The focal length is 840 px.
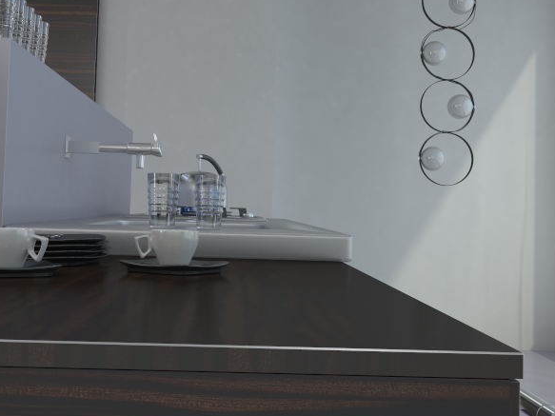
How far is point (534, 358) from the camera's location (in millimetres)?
5792

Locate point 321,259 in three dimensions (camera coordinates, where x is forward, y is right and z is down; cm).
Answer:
(177, 9, 11)

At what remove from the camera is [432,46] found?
536 cm

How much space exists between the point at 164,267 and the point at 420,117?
4.99m

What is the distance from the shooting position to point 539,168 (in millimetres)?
6133

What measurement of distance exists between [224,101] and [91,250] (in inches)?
149

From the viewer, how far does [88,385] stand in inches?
26.1

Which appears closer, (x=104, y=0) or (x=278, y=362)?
(x=278, y=362)

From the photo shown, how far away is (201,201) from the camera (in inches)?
73.5

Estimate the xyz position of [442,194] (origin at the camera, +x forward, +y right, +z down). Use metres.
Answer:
(6.09, 1.18, -0.10)

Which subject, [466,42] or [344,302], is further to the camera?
[466,42]

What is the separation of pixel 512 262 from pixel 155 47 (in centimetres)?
296

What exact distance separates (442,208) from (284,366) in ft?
18.2

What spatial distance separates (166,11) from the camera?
512 cm

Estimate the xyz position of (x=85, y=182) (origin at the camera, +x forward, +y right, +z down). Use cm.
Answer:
(269, -62, -8)

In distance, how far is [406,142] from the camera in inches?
239

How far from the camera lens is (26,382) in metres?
0.66

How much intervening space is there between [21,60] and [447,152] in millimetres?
4630

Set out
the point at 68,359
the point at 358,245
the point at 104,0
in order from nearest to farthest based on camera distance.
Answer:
the point at 68,359 < the point at 104,0 < the point at 358,245

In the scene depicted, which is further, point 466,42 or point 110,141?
point 466,42

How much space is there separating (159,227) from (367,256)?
4342 mm

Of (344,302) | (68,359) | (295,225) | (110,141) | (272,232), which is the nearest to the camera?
(68,359)

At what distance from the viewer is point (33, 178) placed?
1.99 meters
